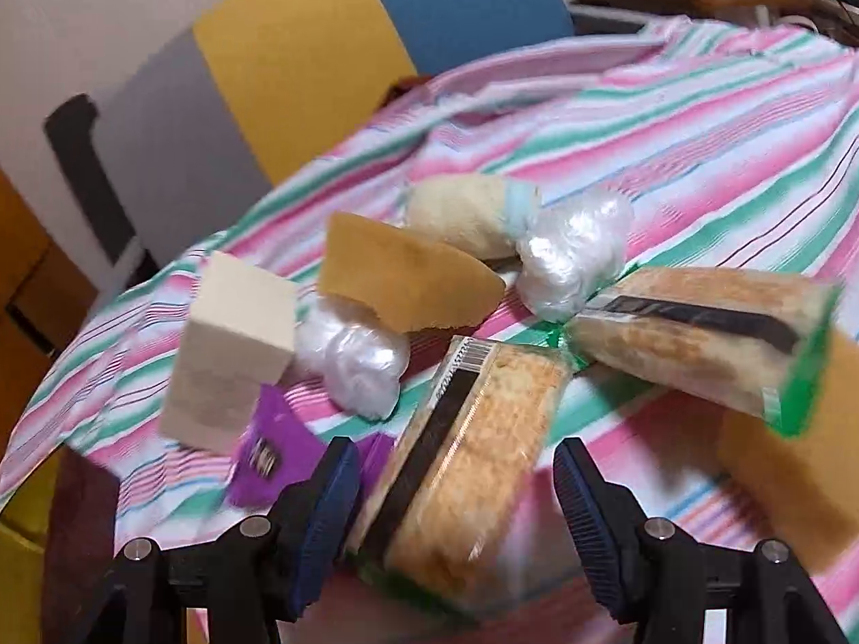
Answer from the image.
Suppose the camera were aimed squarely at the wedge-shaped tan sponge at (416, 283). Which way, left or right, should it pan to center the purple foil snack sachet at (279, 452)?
left
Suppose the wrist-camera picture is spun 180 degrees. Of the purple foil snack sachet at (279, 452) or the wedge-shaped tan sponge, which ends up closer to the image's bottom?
the wedge-shaped tan sponge
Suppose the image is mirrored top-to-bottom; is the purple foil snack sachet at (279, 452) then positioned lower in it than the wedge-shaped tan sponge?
no
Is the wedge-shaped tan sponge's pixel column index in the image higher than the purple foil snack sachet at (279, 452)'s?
yes
